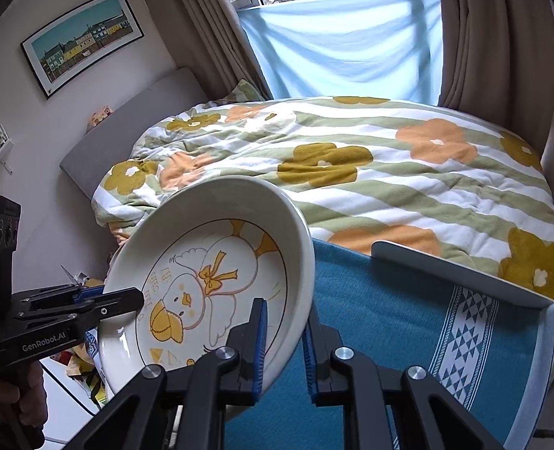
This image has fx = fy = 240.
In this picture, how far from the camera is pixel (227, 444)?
That's 7.1 inches.

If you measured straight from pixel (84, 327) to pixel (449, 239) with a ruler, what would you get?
Somewhere around 24.8 inches.

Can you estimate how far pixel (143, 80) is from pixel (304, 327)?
Roughly 69.7 inches.

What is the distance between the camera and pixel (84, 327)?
About 4.3 inches from the camera.

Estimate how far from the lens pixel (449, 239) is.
Its depth is about 17.9 inches.

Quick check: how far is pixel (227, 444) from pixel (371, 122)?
Somewhere around 39.0 inches.

